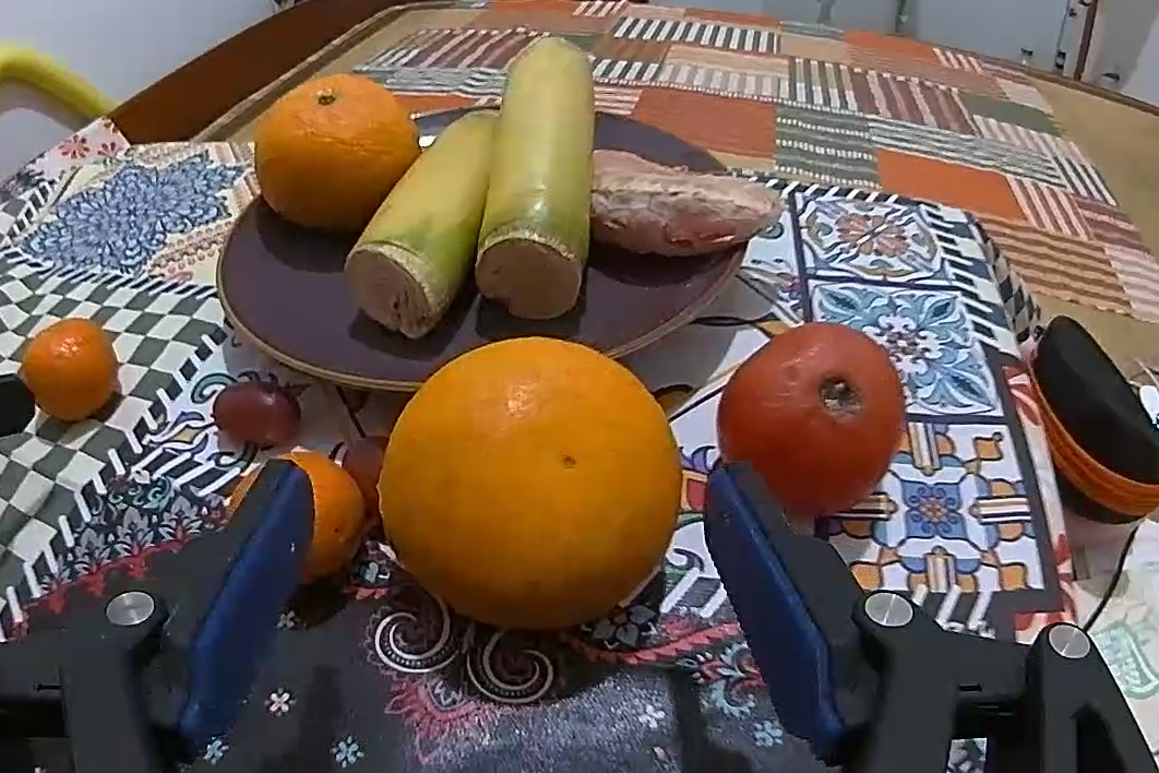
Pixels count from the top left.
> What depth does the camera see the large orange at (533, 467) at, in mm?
122 mm
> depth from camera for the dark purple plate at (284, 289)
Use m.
0.231 m
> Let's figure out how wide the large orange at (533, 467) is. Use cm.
6.0 cm
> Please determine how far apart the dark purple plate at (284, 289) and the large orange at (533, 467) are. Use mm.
142 mm
